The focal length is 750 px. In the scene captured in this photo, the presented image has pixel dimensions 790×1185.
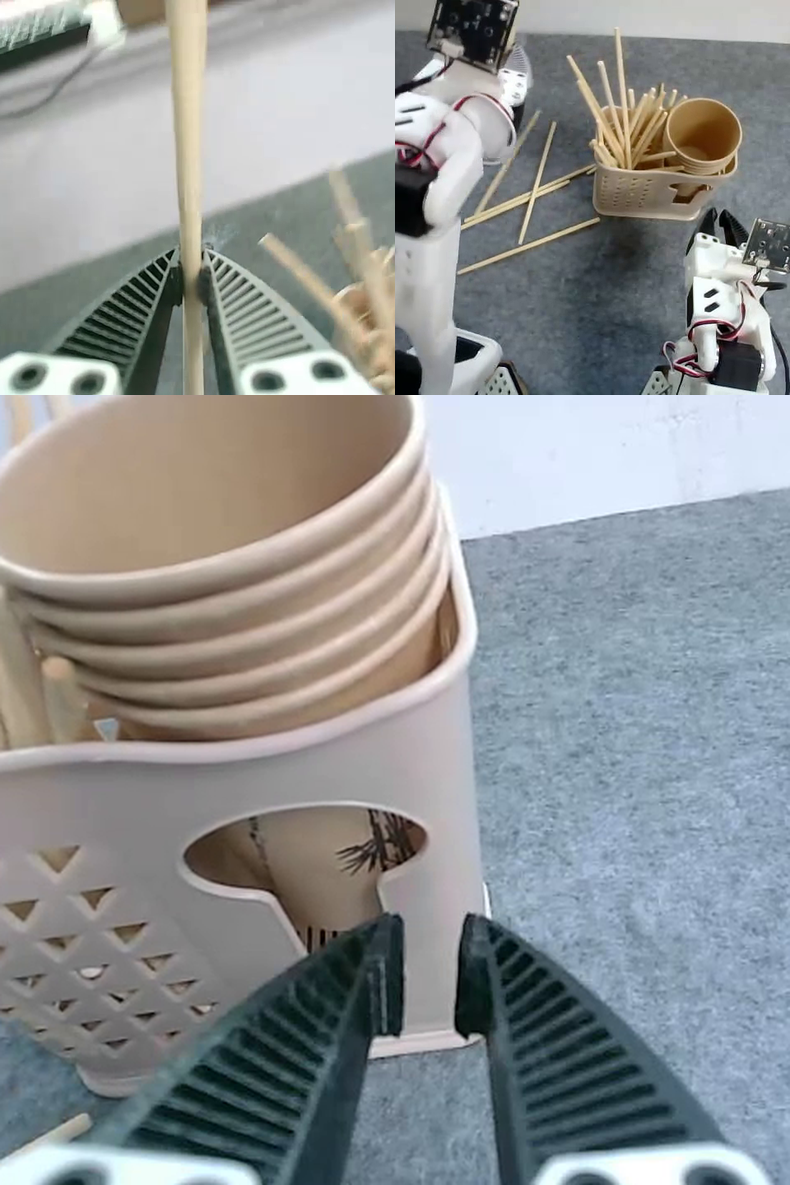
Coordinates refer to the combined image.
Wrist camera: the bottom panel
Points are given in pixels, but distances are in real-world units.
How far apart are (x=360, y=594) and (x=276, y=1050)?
6.6 centimetres

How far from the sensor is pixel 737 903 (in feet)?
0.863

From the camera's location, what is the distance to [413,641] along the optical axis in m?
0.128

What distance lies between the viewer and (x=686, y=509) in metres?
0.463

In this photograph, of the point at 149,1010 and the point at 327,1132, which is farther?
the point at 149,1010

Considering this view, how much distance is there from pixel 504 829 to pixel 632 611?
6.61 inches

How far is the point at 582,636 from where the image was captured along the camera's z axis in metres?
0.388

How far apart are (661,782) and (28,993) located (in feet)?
0.784

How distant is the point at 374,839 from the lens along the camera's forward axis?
6.33 inches

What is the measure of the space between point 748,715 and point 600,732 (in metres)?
0.067

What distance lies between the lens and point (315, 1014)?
10.6 cm

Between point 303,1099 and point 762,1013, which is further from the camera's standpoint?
point 762,1013

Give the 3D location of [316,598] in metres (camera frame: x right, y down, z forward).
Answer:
(-0.012, -0.028, 0.112)

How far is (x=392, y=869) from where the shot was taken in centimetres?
16.5

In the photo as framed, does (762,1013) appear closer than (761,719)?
Yes

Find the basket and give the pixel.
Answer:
(102, 858)

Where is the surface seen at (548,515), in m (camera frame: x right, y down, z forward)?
(0.097, -0.174, 0.469)

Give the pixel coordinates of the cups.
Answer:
(217, 544)

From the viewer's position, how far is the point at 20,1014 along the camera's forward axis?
20.4 centimetres
